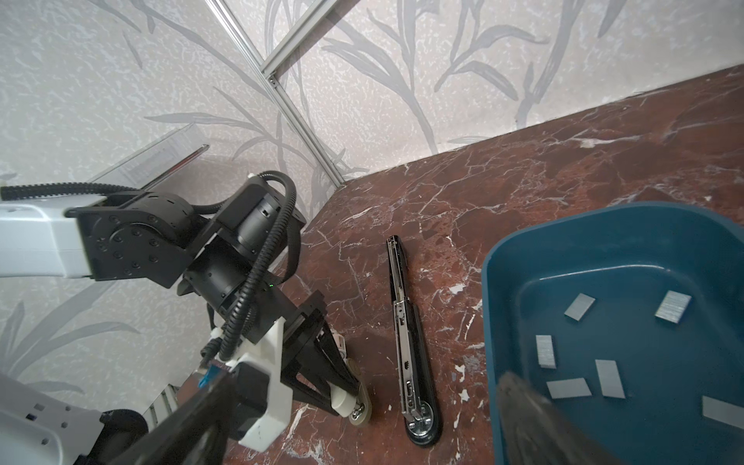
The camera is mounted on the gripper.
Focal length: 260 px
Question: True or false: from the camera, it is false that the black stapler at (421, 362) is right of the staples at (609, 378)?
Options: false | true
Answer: true

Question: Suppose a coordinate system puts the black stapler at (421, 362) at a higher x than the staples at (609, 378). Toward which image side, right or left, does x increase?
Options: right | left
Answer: left

